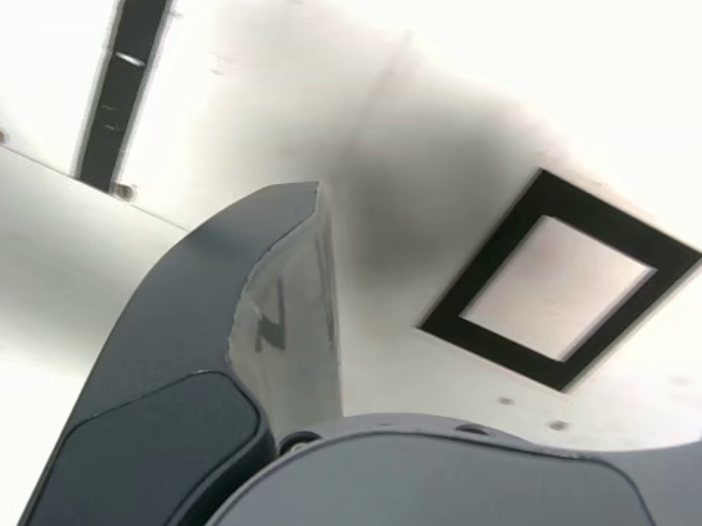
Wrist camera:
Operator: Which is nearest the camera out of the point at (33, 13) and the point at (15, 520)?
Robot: point at (33, 13)
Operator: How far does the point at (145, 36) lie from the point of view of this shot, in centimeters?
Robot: 23.0
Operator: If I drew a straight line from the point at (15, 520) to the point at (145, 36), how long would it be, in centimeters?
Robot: 39.6
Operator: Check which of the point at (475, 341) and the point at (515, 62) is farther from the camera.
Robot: point at (475, 341)
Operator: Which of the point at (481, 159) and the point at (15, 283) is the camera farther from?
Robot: point at (15, 283)
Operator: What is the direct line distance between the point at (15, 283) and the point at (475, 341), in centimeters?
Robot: 25.2
